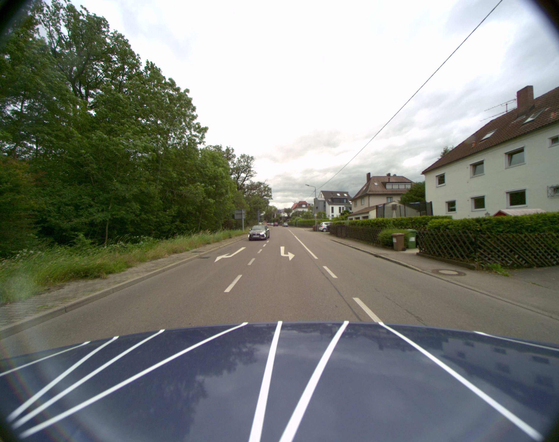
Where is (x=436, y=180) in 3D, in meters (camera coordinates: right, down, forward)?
(16.20, -4.40, 20.37)

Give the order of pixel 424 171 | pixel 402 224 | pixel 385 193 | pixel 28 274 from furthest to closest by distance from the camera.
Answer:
pixel 385 193 → pixel 424 171 → pixel 402 224 → pixel 28 274

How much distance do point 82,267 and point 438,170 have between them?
2693 centimetres

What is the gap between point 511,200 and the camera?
1520 centimetres

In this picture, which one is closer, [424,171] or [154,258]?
[154,258]

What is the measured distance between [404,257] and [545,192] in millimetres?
11401

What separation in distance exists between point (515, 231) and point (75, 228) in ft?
61.8

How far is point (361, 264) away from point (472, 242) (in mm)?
3506

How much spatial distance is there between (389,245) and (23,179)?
15782mm

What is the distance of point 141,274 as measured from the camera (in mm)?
6547

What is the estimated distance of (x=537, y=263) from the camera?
592 cm

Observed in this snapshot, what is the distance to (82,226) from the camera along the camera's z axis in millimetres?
10767

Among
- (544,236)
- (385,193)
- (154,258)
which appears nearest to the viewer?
(544,236)

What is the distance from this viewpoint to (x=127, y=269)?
268 inches

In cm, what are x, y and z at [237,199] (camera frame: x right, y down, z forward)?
(-1024, -559, 4660)

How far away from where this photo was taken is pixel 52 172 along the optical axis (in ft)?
38.3

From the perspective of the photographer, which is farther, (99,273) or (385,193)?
(385,193)

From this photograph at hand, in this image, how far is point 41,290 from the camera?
4655 millimetres

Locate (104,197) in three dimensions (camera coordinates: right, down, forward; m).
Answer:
(-11.09, -1.61, 12.36)

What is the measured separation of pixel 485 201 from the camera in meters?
15.4

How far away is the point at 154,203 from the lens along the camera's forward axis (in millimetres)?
15255

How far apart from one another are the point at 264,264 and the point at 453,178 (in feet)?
67.5

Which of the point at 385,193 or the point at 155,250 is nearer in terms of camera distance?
the point at 155,250
